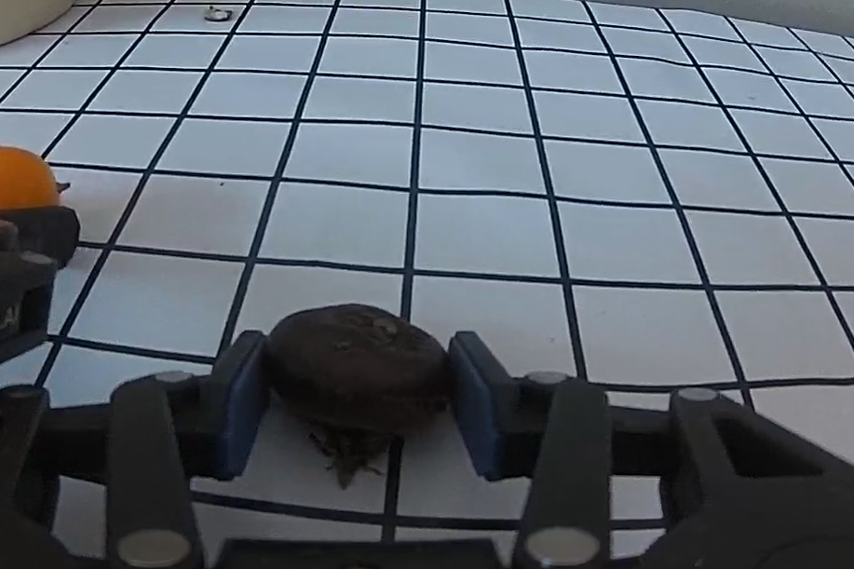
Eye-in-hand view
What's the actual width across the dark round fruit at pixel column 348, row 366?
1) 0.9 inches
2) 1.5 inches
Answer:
2
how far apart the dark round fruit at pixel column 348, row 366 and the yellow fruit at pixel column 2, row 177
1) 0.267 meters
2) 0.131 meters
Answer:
2
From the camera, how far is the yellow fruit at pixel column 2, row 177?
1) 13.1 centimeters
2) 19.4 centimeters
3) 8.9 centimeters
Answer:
2
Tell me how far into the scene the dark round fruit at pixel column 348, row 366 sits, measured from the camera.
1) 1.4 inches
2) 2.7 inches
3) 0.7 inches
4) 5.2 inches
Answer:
4
